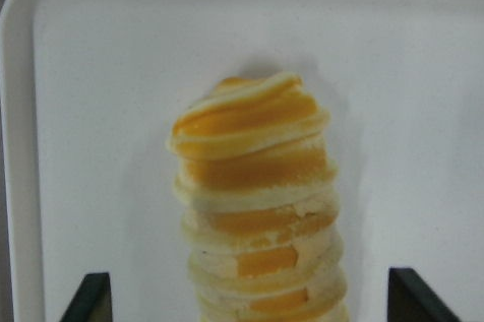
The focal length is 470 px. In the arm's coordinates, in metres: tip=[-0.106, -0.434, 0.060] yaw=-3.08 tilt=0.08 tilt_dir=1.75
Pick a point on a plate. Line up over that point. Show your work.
Plate: at (418, 61)
Spot straight below the gripper: (242, 253)
Gap right in the image ~ 0.079 m
Gap up in the image ~ 0.068 m
Image right, in the arm's axes = (cos(yaw), sin(yaw)) = (cos(-3.08), sin(-3.08)) = (-0.998, -0.062)
Image up, in the arm's axes = (-sin(yaw), cos(yaw)) = (0.062, -0.998)
Move = gap right * image right + gap up * image up = 0.079 * (-0.998, -0.062) + 0.068 * (0.062, -0.998) = (-0.075, -0.073) m
New position = tip + move = (-0.106, -0.434) + (-0.075, -0.073) = (-0.181, -0.507) m
Distance to move = sqrt((-0.075)**2 + (-0.073)**2) = 0.105 m
Lined up before the move (within 0.02 m)? 0.105 >= 0.02, so no
